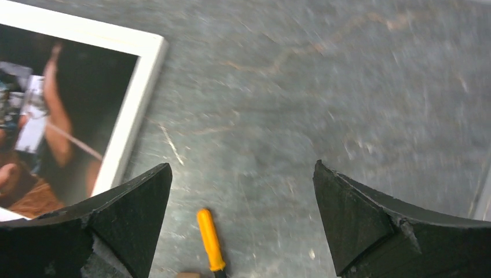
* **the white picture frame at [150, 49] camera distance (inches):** 13.9
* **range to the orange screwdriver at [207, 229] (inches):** 12.2
